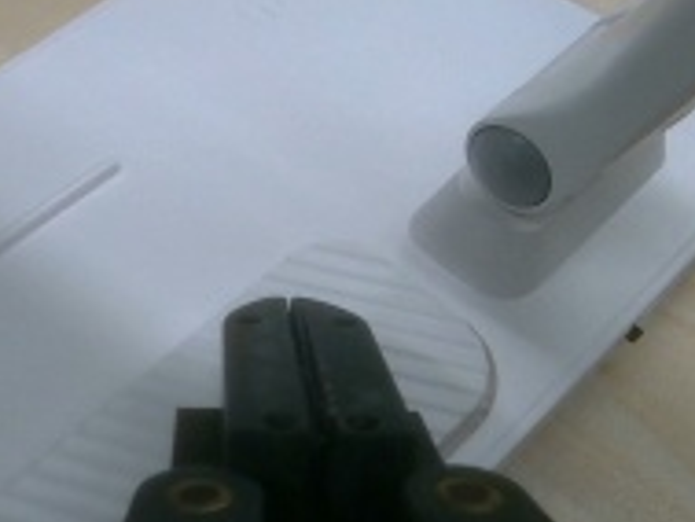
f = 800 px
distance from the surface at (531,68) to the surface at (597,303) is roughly 50mm
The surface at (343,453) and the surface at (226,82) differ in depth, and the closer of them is the surface at (343,453).
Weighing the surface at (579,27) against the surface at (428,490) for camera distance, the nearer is the surface at (428,490).
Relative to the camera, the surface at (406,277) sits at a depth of 135mm.
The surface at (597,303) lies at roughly 141mm from the camera.
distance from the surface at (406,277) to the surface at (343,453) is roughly 64mm
